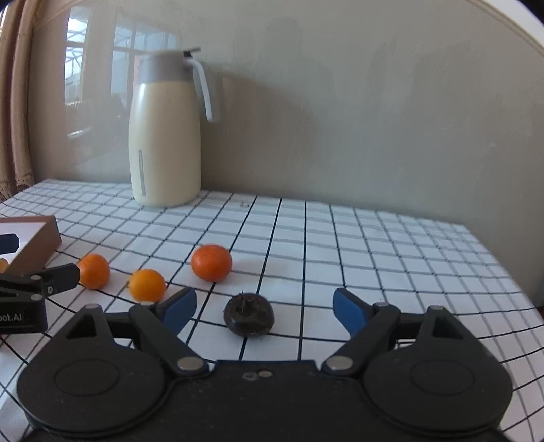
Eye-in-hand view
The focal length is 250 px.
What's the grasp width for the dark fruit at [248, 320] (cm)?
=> Approximately 4.4 cm
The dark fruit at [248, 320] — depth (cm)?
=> Approximately 20.0 cm
